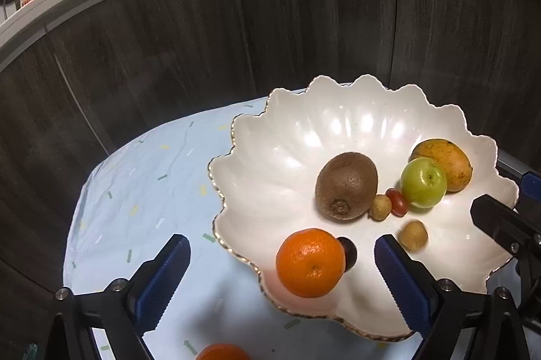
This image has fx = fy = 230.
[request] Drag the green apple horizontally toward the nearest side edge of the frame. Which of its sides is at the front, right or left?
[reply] right
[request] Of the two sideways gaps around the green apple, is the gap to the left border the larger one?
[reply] yes
